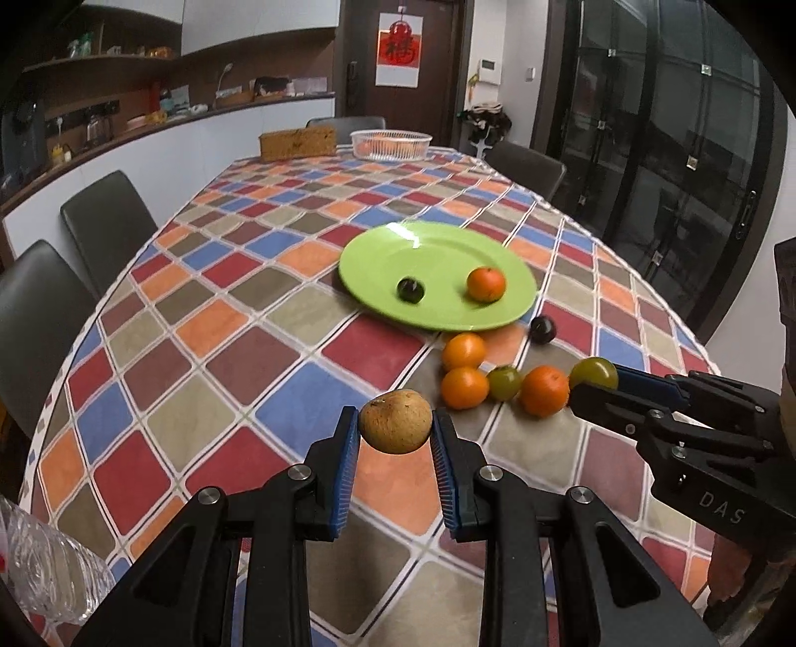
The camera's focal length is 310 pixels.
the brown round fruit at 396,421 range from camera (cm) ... 10.7
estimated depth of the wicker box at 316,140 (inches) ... 31.9
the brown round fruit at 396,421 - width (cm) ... 2.8
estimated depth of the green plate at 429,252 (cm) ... 37.4
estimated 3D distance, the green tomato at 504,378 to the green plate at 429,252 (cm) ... 21.3
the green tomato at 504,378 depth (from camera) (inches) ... 8.5
